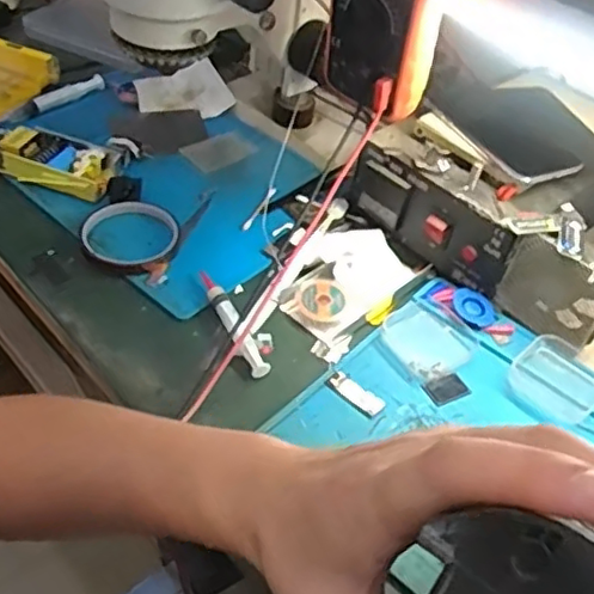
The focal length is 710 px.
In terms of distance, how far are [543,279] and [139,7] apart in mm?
384

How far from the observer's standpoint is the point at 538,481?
0.18 meters

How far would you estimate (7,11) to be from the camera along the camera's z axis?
2.822 feet

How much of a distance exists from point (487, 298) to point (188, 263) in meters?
0.26

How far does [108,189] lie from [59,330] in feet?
0.49

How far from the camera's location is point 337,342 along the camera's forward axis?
0.57m

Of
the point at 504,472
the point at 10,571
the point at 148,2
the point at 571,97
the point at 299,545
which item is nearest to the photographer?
the point at 504,472

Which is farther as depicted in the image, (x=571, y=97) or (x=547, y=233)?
(x=571, y=97)

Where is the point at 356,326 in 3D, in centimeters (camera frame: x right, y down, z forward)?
(4.8, 2.3, 58.1)

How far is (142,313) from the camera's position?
0.57m

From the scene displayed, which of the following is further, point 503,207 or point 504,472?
point 503,207

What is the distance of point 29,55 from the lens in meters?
0.77

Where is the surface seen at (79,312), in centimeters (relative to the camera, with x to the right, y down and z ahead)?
(-17.3, 1.2, 55.8)

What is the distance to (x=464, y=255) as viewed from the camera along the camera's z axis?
1.982ft

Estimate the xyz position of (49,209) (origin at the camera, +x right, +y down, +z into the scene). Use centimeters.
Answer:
(-22.7, -8.0, 64.1)

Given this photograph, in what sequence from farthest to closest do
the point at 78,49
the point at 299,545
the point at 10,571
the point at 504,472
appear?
the point at 10,571
the point at 78,49
the point at 299,545
the point at 504,472

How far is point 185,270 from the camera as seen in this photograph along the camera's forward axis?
0.61 meters

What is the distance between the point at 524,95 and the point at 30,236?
475 millimetres

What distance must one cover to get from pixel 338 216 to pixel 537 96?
22.1 centimetres

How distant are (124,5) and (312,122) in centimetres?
27.7

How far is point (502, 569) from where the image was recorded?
0.18 m

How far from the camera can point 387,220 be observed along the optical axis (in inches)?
25.58

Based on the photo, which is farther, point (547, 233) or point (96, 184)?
point (96, 184)
